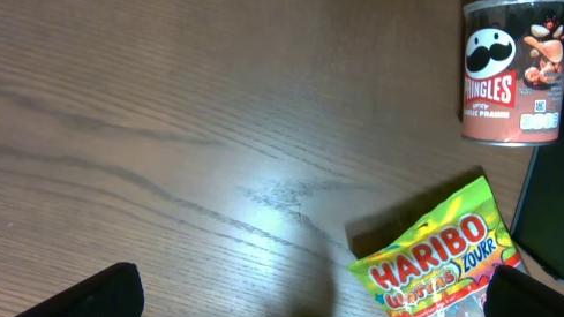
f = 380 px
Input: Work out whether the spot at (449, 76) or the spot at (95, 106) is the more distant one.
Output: spot at (95, 106)
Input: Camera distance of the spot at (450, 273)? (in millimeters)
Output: 315
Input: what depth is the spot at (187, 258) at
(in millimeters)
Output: 376
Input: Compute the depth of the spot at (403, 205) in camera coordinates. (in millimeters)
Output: 335
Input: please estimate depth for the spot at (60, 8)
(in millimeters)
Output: 340
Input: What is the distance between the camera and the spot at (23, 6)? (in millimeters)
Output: 344
